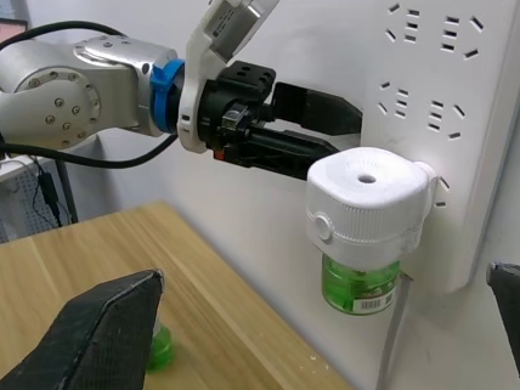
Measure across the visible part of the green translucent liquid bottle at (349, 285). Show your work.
Physical size ≈ 3.8 cm
Opposite edges: (322, 283), (395, 290)
Apparent size = √((395 − 322)² + (290 − 283)²) = 73 px
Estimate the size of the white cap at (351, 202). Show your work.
Physical size ≈ 5.8 cm
Opposite edges: (308, 187), (421, 228)
Apparent size = √((421 − 308)² + (228 − 187)²) = 120 px
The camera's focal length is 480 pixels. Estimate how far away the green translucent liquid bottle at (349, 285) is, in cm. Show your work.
Depth = focal length × physical size / apparent size = 480 × 3.8 / 73 = 25.0 cm
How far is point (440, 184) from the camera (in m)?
0.244
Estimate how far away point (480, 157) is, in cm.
22.2
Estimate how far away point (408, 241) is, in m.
0.227
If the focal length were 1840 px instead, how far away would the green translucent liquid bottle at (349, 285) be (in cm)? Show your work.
Depth = focal length × physical size / apparent size = 1840 × 3.8 / 73 = 95.8 cm
